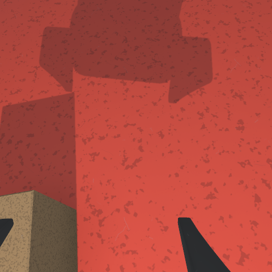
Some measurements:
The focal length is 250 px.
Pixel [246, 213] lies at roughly 16.9 cm from the camera.
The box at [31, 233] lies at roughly 12.1 cm from the camera.
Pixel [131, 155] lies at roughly 20.1 cm from the camera.
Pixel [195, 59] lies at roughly 23.5 cm from the camera.
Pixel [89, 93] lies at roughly 23.5 cm from the camera.
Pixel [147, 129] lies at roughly 20.9 cm from the camera.
